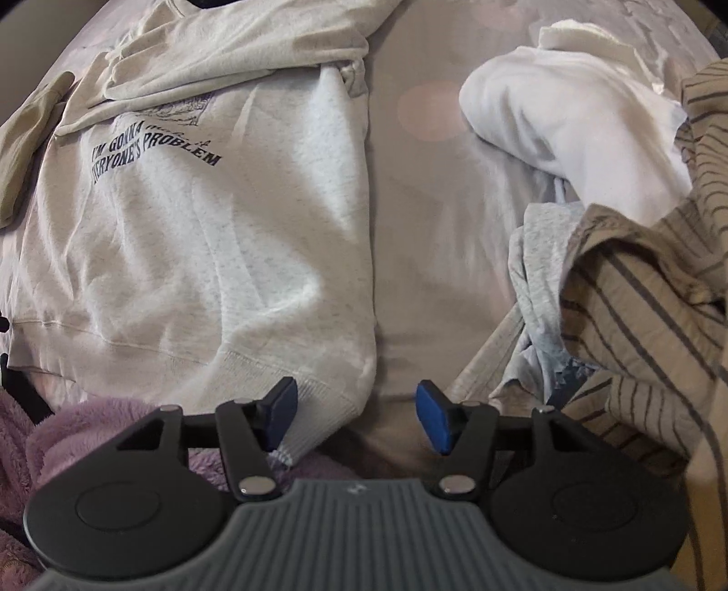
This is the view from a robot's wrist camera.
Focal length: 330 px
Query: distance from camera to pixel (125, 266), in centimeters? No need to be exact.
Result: I'd say 26 centimeters.
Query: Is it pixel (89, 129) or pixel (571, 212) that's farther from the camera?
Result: Pixel (89, 129) sits farther back.
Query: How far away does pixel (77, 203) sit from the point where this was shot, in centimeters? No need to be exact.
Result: The depth is 29 centimeters.
